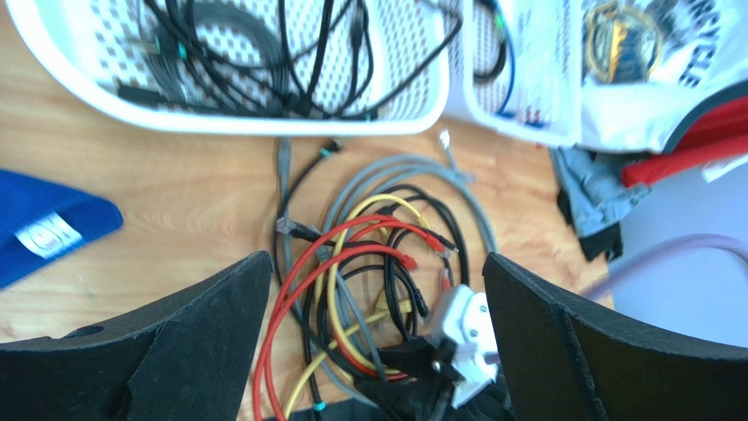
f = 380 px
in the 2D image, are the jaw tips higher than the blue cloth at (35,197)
No
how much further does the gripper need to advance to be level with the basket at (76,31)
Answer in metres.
0.198 m
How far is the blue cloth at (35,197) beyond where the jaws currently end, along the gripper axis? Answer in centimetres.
8.3 cm
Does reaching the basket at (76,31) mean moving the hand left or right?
Left
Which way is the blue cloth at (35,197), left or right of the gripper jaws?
Left
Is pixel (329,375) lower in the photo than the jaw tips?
Yes
